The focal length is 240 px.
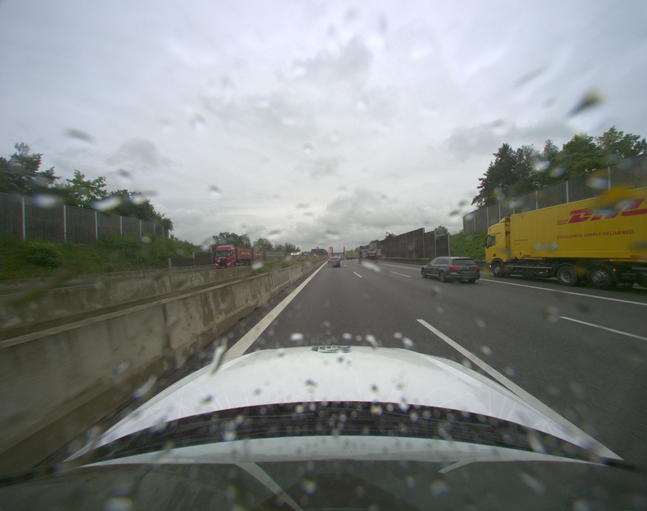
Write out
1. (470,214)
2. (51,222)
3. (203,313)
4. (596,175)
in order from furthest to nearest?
(470,214) > (51,222) > (596,175) > (203,313)

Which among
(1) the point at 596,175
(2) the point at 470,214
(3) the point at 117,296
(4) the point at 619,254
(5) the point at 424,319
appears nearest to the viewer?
(5) the point at 424,319

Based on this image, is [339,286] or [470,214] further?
[470,214]

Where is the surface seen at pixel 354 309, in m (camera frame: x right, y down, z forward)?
(0.76, 1.55, 6.94)

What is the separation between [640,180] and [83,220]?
199 ft

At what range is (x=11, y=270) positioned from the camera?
21.3 meters

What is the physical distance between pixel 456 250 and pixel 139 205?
5444 cm

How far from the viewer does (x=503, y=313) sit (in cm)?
621

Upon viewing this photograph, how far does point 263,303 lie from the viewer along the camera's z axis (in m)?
7.65

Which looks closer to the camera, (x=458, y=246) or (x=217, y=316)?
(x=217, y=316)

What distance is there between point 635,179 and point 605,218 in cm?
1841

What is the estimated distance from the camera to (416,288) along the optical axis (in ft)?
35.8

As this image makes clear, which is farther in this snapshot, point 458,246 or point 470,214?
point 470,214

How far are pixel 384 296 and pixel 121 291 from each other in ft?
28.1

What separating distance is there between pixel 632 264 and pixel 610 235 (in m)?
1.38

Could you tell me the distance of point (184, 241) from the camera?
58520 mm

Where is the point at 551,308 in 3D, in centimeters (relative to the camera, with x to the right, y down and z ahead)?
(633, 151, 685)

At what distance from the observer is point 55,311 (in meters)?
5.55

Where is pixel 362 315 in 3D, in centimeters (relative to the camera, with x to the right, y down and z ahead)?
(88, 154, 615)

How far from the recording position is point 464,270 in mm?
11789

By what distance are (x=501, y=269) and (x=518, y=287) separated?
234 inches

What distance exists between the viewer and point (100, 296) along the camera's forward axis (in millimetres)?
6662

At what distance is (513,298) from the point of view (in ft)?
27.7
